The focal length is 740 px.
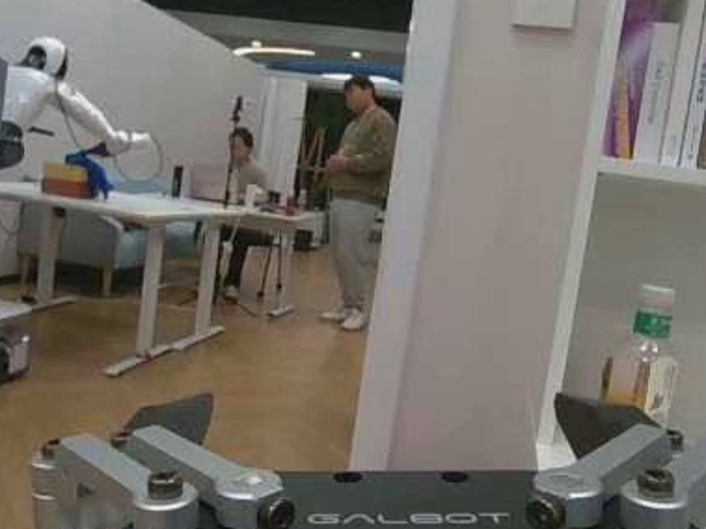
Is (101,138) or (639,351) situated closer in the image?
(639,351)

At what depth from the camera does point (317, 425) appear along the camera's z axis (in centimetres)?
295.0

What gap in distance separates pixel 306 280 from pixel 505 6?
209.78 inches

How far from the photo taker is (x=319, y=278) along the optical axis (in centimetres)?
652.0

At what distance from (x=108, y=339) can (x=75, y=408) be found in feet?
3.32

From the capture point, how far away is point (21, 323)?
2.98 meters

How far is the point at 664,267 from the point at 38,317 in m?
3.59

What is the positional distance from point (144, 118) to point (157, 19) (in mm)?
806

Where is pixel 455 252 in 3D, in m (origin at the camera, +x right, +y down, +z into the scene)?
(0.156, -0.020, 1.122)

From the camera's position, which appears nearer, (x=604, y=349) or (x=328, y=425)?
(x=604, y=349)

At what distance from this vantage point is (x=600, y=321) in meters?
1.08

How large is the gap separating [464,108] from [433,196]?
0.14 meters

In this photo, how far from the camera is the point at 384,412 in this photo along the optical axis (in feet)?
3.80

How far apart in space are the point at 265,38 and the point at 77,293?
112.95 inches

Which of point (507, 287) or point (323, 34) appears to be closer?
point (507, 287)

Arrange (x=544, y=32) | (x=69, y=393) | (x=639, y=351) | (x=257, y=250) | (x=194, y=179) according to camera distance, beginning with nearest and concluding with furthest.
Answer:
(x=639, y=351)
(x=544, y=32)
(x=69, y=393)
(x=194, y=179)
(x=257, y=250)

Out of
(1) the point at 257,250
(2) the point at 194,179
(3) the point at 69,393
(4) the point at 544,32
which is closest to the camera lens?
(4) the point at 544,32

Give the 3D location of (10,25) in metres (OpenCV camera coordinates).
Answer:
(-2.049, -1.432, 4.274)

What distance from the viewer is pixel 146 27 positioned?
18.302ft

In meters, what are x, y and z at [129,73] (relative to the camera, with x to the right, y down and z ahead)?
(-1.693, -1.448, 5.451)

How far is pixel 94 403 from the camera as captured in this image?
2.85 m

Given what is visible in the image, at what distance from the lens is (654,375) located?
844mm

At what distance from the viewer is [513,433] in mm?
1133
